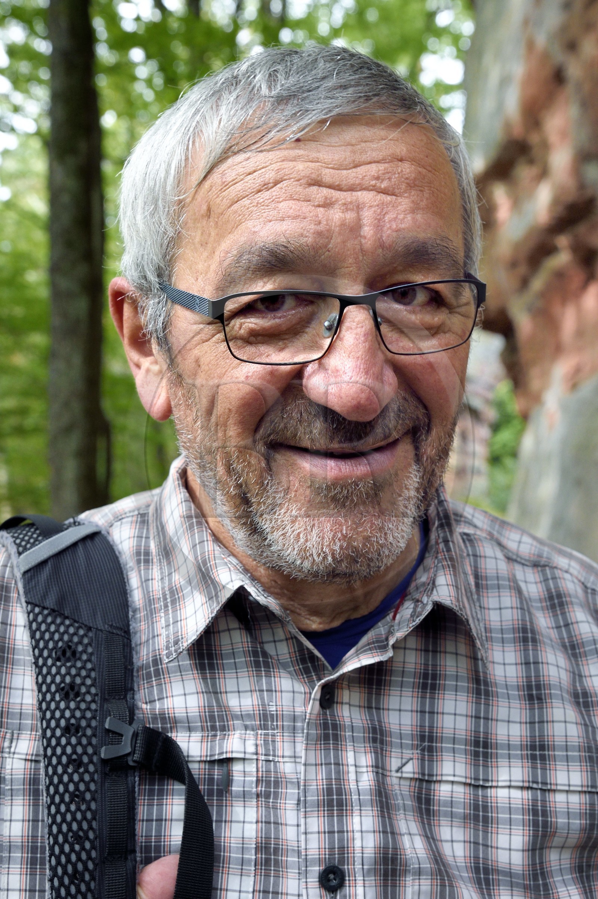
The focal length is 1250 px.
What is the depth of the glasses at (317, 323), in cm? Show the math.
Endpoints: (169, 299), (486, 289)
Real span ≈ 16.0 cm
Span in the image = √((486 - 169)² + (299 - 289)²) = 317 px
Distance from the camera = focal length × real span / span in the image = 1250 × 16.0 / 317 = 63.1 cm
